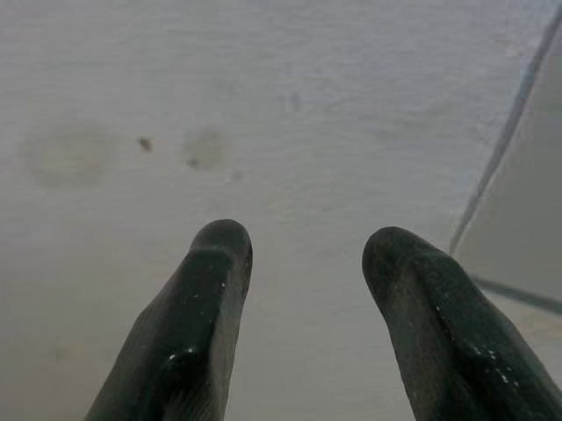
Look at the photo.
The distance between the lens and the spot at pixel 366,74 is 17.1 centimetres.
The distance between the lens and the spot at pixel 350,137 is 18.5 centimetres.
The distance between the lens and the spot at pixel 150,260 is 26.3 centimetres.
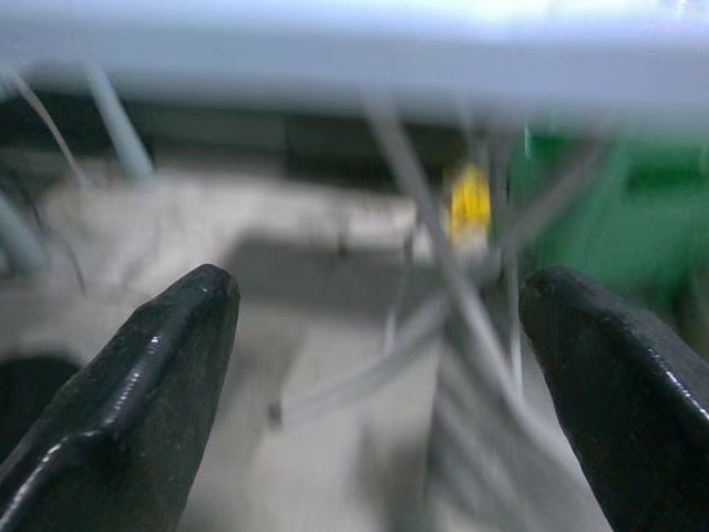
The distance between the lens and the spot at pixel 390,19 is 19.8 centimetres.
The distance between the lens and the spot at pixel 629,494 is 6.6 centimetres.
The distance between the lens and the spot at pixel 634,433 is 6.5 centimetres.
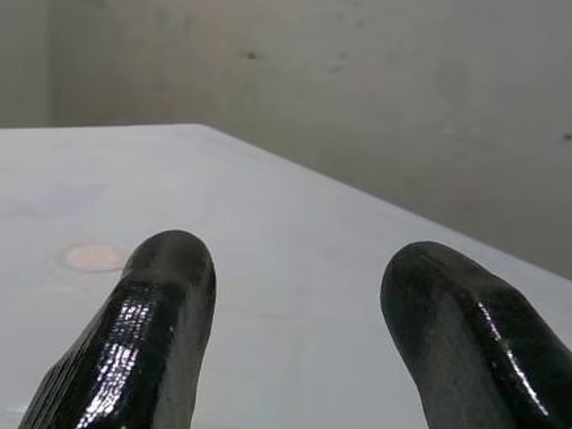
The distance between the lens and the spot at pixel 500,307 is 7.5 centimetres.
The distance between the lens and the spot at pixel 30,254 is 39.8 centimetres.
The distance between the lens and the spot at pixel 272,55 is 98.7 centimetres.
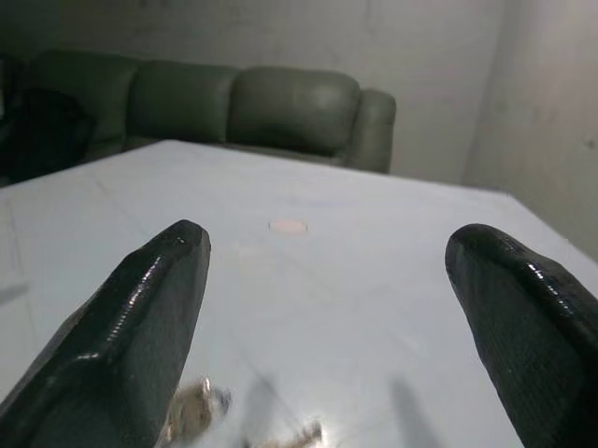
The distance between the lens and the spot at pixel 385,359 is 28.0 centimetres.
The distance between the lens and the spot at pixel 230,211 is 53.2 centimetres.
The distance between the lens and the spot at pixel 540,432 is 6.7 centimetres.
